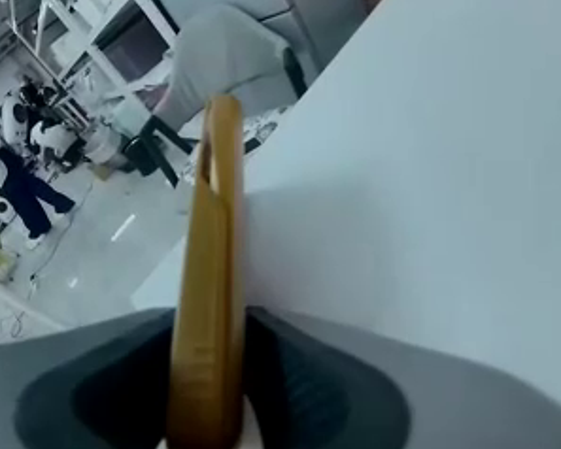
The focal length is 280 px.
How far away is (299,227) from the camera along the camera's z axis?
18.2 cm

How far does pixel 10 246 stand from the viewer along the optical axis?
2370 mm

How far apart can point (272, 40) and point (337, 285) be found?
76.9 centimetres

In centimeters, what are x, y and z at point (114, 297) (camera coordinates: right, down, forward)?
(-92.7, 45.5, 147.1)

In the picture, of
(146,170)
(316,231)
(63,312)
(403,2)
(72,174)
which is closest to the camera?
(316,231)

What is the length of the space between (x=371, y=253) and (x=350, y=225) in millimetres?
22

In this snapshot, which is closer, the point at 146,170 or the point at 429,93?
the point at 429,93

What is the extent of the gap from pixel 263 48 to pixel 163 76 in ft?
2.389

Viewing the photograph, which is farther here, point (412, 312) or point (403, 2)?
point (403, 2)

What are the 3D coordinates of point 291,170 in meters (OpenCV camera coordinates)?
(0.009, -0.040, 0.212)

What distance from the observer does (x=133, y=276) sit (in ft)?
4.967

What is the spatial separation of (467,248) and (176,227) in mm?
1614

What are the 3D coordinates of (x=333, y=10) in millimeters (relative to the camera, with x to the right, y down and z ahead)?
(224, -746, 848)

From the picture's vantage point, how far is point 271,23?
0.739 m

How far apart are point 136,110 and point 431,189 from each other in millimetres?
2233

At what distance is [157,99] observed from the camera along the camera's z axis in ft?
6.320

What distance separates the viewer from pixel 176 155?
2013mm

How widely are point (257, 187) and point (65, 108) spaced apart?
4.044m

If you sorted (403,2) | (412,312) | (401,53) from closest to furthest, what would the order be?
1. (412,312)
2. (401,53)
3. (403,2)

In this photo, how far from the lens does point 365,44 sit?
0.268 m

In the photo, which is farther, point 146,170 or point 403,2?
point 146,170

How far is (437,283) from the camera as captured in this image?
0.133 metres

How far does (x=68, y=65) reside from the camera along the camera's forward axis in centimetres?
183.2
